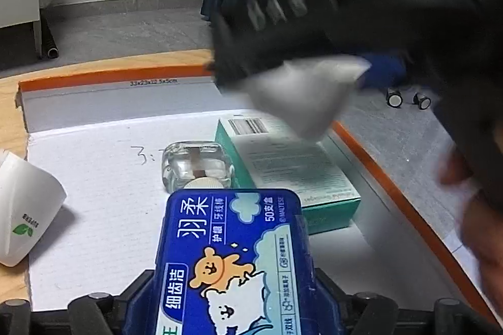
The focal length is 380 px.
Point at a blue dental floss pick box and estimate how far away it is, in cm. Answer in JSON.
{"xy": [233, 313], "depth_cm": 12.1}
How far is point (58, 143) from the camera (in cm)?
27.8
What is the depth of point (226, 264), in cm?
13.6
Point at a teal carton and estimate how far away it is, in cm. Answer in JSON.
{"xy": [270, 157], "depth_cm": 25.7}
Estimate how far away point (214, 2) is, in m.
1.446
